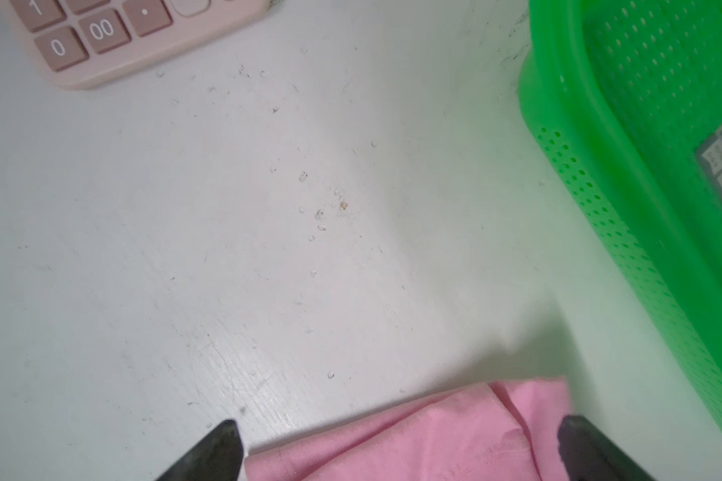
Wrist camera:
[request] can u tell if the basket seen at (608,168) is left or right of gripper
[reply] Right
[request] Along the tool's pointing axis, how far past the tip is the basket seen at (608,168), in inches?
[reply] 2.2 in
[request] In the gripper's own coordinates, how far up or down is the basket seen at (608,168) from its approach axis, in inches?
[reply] Up: 2.2 in
